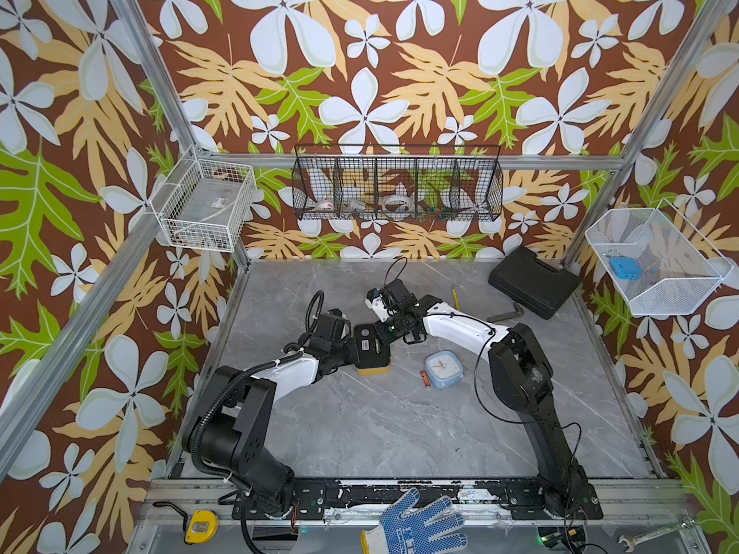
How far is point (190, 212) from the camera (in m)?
0.849
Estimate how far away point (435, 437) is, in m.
0.849
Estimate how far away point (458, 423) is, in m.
0.873
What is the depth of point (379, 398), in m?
0.915
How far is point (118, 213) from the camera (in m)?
0.682
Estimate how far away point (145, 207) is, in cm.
75.9
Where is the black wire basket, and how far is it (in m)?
(378, 180), 0.983 m
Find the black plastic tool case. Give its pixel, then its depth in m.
(544, 287), 1.104 m
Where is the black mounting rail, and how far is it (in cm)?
(481, 498), 76.8 cm
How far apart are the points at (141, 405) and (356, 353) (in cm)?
48.4
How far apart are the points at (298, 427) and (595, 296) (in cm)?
100.3
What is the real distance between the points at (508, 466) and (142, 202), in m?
1.038
